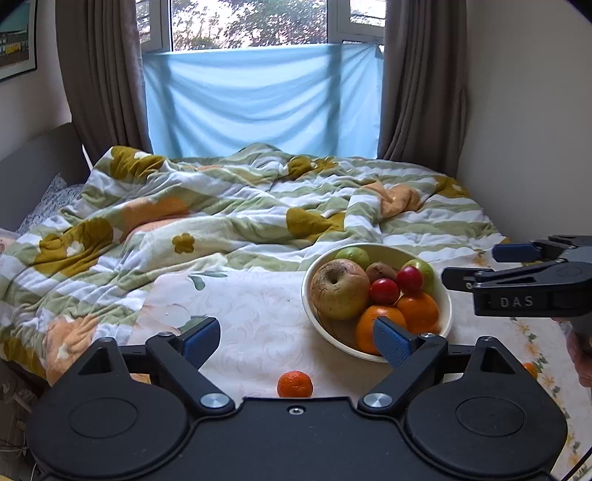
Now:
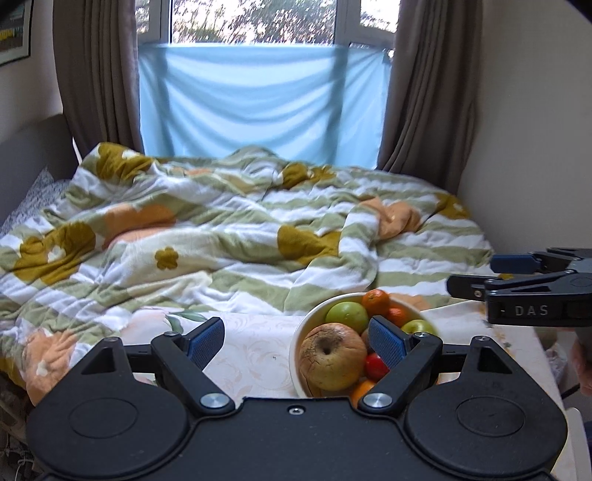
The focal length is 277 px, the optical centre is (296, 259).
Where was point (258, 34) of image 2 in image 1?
[254, 39]
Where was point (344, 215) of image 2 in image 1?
[348, 197]
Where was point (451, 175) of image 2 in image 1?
[449, 159]
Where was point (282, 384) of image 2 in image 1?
[297, 321]
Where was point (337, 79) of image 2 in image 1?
[333, 75]
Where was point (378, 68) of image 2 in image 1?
[371, 62]
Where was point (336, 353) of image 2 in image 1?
[342, 279]
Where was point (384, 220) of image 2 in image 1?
[386, 200]
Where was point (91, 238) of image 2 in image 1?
[108, 232]
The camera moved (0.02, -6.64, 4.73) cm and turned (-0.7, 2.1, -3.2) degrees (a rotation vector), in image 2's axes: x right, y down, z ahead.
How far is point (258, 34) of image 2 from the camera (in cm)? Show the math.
Match in image 1: (254, 39)
Lens distortion: too large to triangulate
Depth by eye ≈ 97.4 cm
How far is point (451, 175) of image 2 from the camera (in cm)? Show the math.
Match in image 1: (449, 159)
Lens distortion: too large to triangulate
Depth by eye ≈ 118.6 cm
